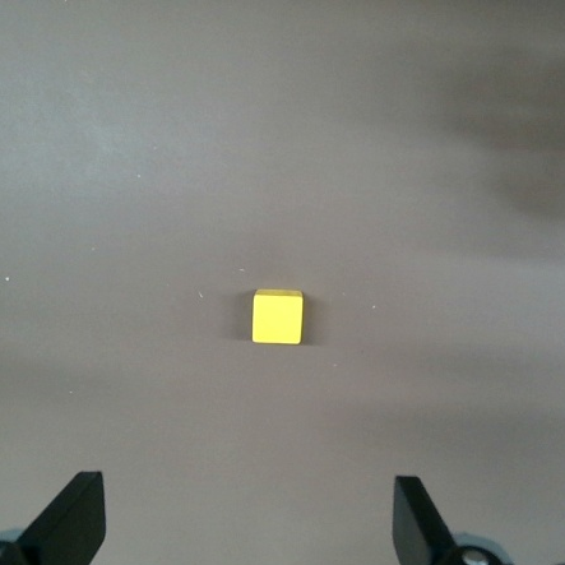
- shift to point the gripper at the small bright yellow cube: Right 0.006m, up 0.022m.
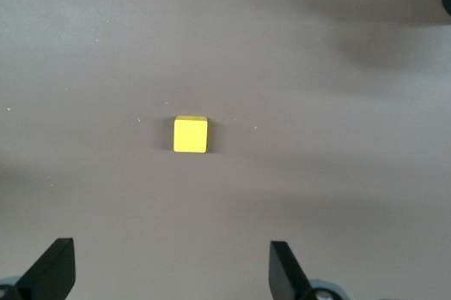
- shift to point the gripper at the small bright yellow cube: Right 0.004m, up 0.020m.
